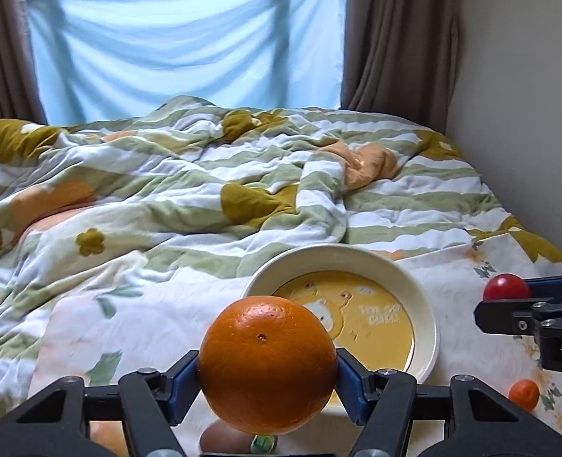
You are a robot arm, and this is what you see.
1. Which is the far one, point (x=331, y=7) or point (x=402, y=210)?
Comparing how far point (x=331, y=7) and point (x=402, y=210) are from the camera, the farther is point (x=331, y=7).
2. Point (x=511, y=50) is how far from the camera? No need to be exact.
The distance between the camera and point (x=511, y=50) comes out to 85 cm.
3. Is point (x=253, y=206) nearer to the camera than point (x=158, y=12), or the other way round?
Between point (x=158, y=12) and point (x=253, y=206), the one closer to the camera is point (x=253, y=206).
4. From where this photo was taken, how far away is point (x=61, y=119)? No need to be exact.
Seen from the camera, point (x=61, y=119) lies at a depth of 132 cm.
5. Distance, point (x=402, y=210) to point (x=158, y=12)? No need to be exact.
The 3D distance between point (x=402, y=210) and point (x=158, y=12) comes to 118 cm.
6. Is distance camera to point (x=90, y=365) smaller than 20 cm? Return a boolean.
False
